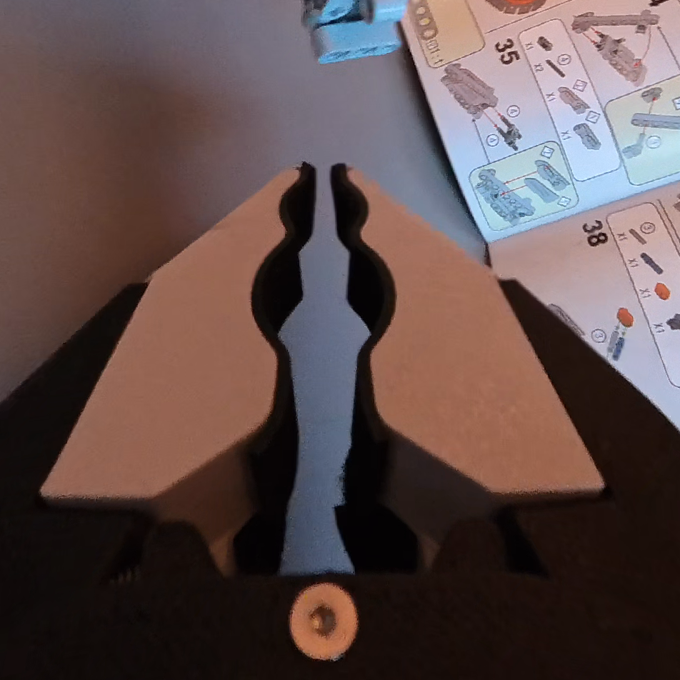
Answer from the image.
Q: Length of the straight line joining the open instruction booklet at x=650, y=203 and the spot at x=246, y=534? Use a full sentence.
A: The direct distance between the open instruction booklet at x=650, y=203 and the spot at x=246, y=534 works out to 7.5 in.
Q: Camera-wise, the open instruction booklet at x=650, y=203 or the spot at x=434, y=661, which is closer? Use a full sentence.
A: The open instruction booklet at x=650, y=203 and the spot at x=434, y=661 differ in depth, and the closer of them is the spot at x=434, y=661.
Q: is the spot at x=613, y=262 behind the spot at x=246, y=534 depth-wise
A: Yes
Q: Is it the spot at x=133, y=248 or the spot at x=372, y=433 that's closer to the camera? Use a full sentence.
A: The spot at x=133, y=248 and the spot at x=372, y=433 differ in depth, and the closer of them is the spot at x=372, y=433.
Q: Say the depth of the spot at x=428, y=598. Use a full sentence.
A: In this image, the depth of the spot at x=428, y=598 is roughly 2.3 in.
